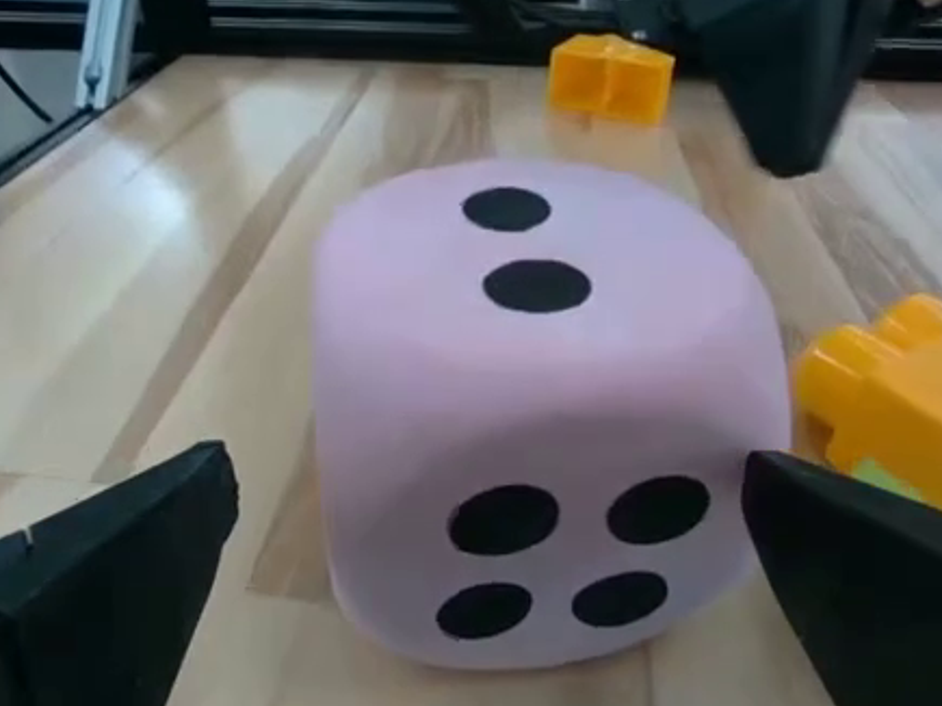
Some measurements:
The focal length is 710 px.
**If this were one lens of a stereo pair, which would show the larger disparity between left and right images: the die at (551,395) or the yellow block at (609,74)? Format: JSON**
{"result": "the die"}

**With y measured upward from the image's bottom edge, is the y of the yellow block at (609,74) less than the y of the die at (551,395)? Format: JSON**
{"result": "no"}

**If a level laser beam moves upward across the image from its bottom, which of the yellow block at (609,74) or the die at (551,395) does it cross first? Format: JSON**
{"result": "the die"}

